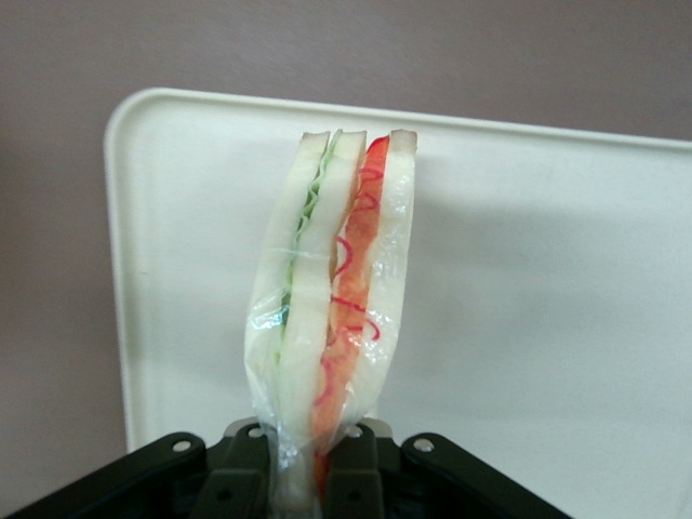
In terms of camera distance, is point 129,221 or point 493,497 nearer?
point 493,497

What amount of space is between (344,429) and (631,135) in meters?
0.206

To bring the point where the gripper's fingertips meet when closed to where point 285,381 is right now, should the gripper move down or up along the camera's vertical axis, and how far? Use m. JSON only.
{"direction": "up", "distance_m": 0.020}

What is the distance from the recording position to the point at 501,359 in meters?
0.249

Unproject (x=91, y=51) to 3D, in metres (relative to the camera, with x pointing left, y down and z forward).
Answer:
(0.134, -0.111, 0.217)

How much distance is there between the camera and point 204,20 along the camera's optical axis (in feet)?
0.686

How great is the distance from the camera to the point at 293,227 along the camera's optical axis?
135 mm

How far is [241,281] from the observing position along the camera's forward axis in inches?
9.75

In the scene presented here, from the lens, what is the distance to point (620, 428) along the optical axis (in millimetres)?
258

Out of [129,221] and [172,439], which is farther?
[129,221]

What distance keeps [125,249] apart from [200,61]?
114mm

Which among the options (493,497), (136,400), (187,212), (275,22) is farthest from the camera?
(136,400)

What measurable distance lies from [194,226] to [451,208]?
145mm

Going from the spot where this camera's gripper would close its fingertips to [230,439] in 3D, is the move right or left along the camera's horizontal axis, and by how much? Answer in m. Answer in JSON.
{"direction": "left", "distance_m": 0.022}

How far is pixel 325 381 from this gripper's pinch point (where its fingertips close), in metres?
0.052

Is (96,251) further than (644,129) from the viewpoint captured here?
Yes

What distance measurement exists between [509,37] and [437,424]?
22.2 centimetres

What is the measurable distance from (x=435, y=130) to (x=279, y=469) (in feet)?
0.569

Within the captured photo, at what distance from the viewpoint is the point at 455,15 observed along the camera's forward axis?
0.201 m

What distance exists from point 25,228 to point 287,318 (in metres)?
0.218

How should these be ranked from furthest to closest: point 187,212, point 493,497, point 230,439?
point 187,212 → point 230,439 → point 493,497

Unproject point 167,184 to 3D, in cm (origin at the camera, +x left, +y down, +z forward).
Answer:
(10.2, -4.5, 23.4)

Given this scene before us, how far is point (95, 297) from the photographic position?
0.258 m

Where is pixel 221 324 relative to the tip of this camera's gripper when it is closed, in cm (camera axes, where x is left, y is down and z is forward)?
(6.6, -1.6, 9.3)

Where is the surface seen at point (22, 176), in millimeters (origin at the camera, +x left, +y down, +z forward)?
(187, -51, 239)

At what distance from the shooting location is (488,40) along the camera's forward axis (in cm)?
20.3

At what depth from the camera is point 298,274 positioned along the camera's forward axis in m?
0.128
